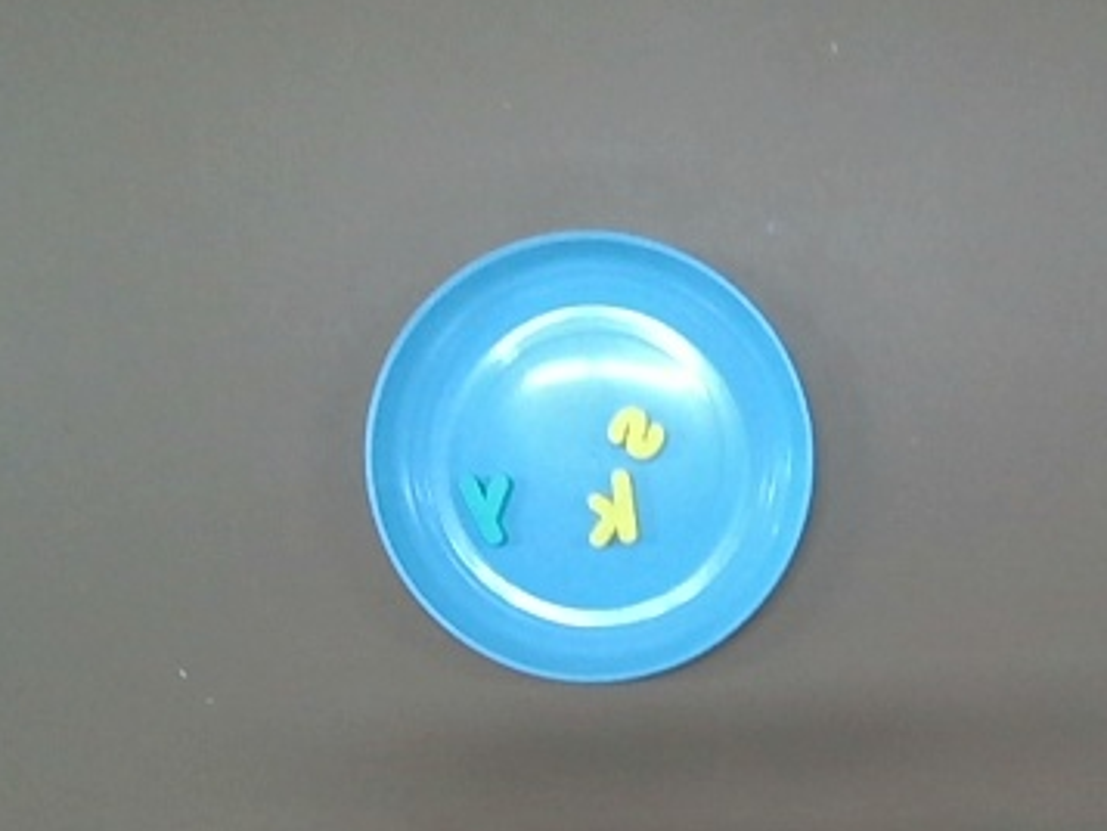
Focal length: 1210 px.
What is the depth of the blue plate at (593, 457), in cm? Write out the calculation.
Physical size ≈ 19.8 cm
Edges: (589, 234), (589, 680)
Size in the image = 680 - 234 = 446 px
Depth = focal length · physical size / size in the image = 1210 · 19.8 / 446 = 53.7 cm
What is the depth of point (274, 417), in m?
0.553
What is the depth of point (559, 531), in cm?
54.9
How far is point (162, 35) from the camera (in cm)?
54.0
